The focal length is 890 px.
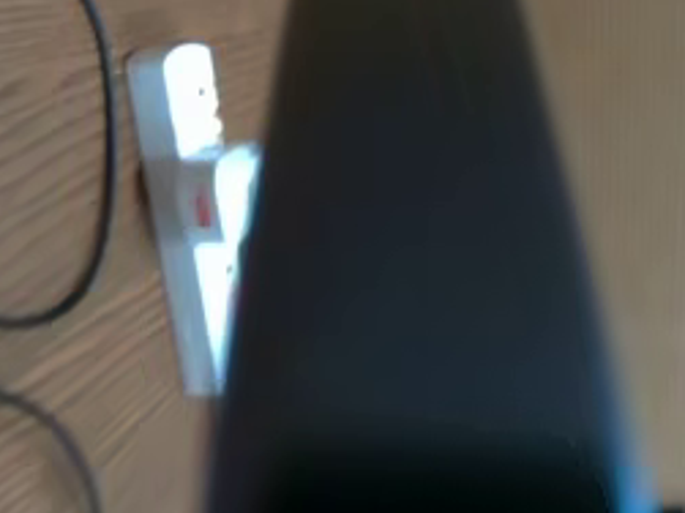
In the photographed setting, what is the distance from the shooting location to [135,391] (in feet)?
1.61

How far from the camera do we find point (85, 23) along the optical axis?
0.44 metres

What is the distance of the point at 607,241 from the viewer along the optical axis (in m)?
0.85

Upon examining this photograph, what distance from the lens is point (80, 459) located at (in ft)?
1.45

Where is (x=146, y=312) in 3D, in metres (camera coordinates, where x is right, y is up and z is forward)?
(-0.108, -0.031, 0.501)

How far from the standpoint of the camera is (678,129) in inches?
31.43

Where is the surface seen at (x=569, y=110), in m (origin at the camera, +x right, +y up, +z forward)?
(0.213, 0.137, 0.821)

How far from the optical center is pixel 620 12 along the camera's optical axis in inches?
30.76

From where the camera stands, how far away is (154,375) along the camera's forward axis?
20.13 inches

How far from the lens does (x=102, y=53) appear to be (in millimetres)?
456

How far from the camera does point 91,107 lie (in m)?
0.45
